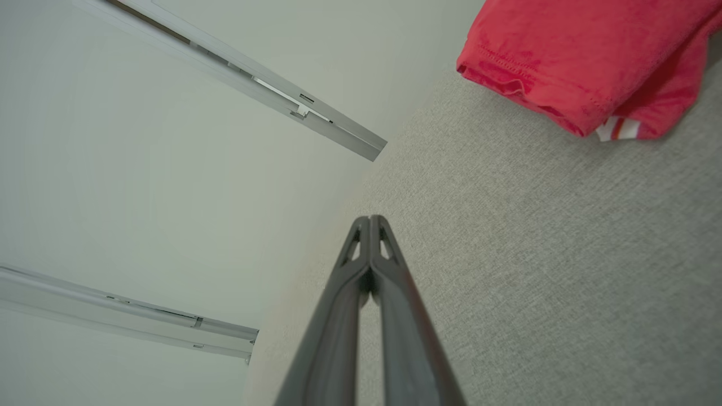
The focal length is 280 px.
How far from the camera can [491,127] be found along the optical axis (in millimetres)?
233

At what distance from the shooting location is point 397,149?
14.74 inches

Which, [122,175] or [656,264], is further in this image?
[122,175]

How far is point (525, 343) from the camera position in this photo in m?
0.148

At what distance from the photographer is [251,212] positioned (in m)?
0.871

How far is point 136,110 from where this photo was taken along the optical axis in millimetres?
673

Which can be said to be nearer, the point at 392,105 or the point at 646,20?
the point at 646,20

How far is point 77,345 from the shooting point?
2.987 ft

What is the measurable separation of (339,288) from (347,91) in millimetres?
662

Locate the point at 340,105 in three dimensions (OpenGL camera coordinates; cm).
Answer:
(-5.0, 23.6, -68.9)

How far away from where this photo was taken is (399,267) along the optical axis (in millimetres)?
82

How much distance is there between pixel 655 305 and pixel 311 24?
2.210ft

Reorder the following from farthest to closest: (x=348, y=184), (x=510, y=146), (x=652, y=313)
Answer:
(x=348, y=184)
(x=510, y=146)
(x=652, y=313)

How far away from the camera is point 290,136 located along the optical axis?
73.7 centimetres

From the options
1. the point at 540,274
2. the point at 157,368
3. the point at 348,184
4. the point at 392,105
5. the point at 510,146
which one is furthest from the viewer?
the point at 157,368

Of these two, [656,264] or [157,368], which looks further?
[157,368]

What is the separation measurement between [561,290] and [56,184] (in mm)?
1184

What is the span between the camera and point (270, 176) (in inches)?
31.61

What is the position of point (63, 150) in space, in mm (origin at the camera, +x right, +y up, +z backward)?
(-806, 134, -716)

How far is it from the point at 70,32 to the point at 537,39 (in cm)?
88.3

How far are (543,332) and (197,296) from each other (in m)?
1.231

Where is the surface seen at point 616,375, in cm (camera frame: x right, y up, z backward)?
(11.1, -7.6, -11.4)

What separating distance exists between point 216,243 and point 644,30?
1.050m
